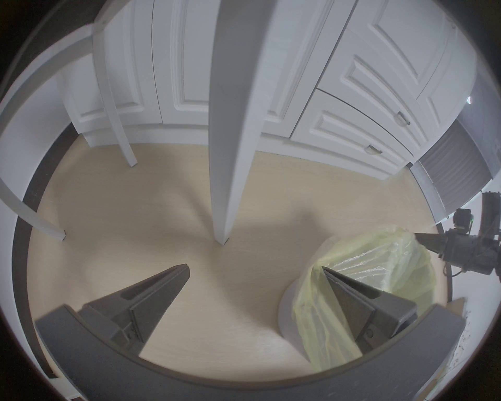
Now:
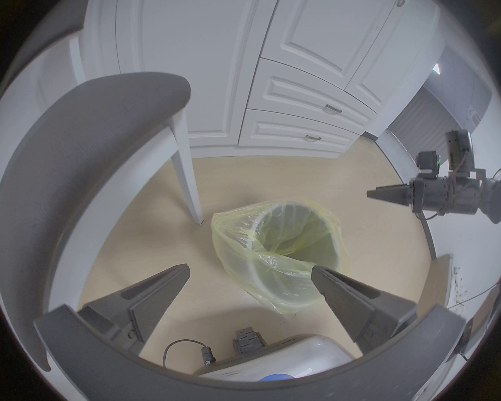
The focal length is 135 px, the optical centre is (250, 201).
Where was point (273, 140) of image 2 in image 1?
[333, 142]
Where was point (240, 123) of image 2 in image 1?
[302, 108]
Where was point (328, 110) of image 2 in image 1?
[399, 120]
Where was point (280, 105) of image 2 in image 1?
[355, 96]
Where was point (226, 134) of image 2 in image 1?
[279, 120]
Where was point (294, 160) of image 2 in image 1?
[347, 175]
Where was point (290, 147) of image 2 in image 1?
[347, 156]
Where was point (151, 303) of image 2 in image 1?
on the gripper
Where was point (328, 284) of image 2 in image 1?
on the gripper
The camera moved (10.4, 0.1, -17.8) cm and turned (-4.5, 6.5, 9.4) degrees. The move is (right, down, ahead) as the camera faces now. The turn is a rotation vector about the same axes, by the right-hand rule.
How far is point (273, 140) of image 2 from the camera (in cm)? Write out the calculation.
Same point in image 1: (333, 142)
Lens distortion: too large to triangulate
Depth ≈ 61.6 cm
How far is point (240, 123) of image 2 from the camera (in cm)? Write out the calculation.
Same point in image 1: (302, 108)
Lens distortion: too large to triangulate
Depth ≈ 49.1 cm
